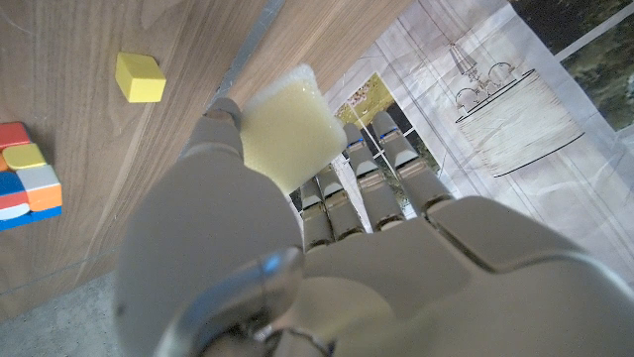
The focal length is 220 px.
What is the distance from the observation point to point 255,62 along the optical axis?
274 mm

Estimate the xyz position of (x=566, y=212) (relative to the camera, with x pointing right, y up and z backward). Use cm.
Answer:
(37.9, -3.9, -32.9)

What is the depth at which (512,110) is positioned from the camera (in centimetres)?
33.7

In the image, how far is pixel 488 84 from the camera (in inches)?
13.59

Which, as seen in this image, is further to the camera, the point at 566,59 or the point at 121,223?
the point at 121,223

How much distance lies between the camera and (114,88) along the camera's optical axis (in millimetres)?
195

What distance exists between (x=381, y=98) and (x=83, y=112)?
0.42 metres

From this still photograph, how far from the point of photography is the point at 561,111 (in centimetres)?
31.1

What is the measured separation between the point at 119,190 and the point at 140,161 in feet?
0.24

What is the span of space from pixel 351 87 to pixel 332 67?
6.7 centimetres

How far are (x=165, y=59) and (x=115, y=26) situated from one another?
0.146 ft

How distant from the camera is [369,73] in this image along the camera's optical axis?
16.93 inches

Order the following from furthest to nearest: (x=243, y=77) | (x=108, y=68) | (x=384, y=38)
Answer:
(x=384, y=38), (x=243, y=77), (x=108, y=68)

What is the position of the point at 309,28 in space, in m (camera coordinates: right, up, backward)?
(-0.003, 0.181, -0.279)

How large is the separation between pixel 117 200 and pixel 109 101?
8.53 inches

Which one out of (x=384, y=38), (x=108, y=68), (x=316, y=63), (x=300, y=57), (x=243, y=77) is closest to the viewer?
(x=108, y=68)

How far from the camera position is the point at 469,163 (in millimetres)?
379

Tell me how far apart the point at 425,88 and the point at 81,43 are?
43.7 cm

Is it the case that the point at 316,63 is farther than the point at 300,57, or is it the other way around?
the point at 316,63

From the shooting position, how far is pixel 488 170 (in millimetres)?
367

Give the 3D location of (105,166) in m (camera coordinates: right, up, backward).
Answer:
(-0.253, 0.020, -0.270)

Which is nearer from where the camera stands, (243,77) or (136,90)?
(136,90)

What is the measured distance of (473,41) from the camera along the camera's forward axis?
34.6cm
